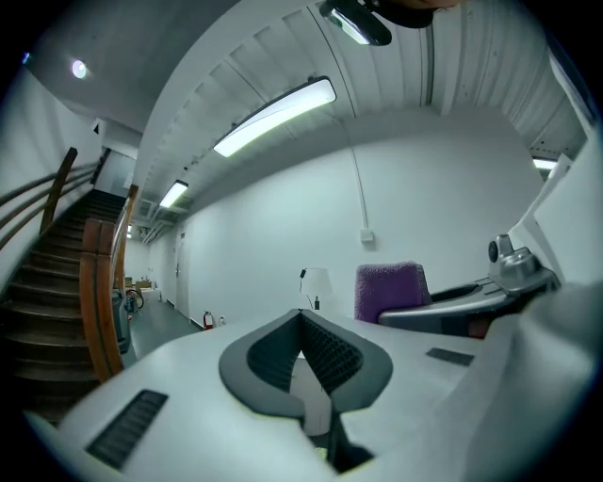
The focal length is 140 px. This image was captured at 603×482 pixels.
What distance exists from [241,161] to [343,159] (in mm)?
1448

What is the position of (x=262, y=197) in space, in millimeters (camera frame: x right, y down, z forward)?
(-449, -511, 1578)

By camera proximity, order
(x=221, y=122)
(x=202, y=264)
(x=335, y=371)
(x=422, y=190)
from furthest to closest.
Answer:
(x=202, y=264) > (x=221, y=122) > (x=422, y=190) > (x=335, y=371)

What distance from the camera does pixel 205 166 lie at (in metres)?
1.75

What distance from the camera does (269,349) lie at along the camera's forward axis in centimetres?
7.2

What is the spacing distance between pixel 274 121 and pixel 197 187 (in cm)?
212.2

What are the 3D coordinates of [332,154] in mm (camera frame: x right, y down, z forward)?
(303, -850, 1257)

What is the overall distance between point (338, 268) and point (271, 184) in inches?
45.76

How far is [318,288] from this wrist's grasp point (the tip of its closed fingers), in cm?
81.4

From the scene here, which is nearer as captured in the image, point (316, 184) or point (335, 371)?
point (335, 371)

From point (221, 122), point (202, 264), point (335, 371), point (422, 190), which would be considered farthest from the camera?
point (202, 264)

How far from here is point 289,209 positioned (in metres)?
1.37

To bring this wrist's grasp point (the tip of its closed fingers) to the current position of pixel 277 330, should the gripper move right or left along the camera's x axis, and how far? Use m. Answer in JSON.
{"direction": "left", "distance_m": 0.023}

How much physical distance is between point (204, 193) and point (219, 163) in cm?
94.7

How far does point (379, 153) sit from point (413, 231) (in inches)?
28.87

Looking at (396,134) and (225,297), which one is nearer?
(396,134)

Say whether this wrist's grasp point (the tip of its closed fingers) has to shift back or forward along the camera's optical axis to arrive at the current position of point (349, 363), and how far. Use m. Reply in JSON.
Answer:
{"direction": "back", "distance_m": 0.051}

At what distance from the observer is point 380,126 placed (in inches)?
42.08

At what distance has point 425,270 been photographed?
0.77 metres

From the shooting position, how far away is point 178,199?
2444 mm

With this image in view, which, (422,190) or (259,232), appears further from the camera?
(259,232)

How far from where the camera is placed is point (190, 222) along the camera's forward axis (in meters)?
2.50

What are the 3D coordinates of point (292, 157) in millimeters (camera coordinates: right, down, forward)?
(-98, -953, 1482)

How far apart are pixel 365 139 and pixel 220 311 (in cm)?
264.7

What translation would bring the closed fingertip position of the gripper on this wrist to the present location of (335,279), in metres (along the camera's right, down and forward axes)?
(0.256, 0.236, 0.938)

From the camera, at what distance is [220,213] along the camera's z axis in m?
1.97

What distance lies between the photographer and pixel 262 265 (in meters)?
1.41
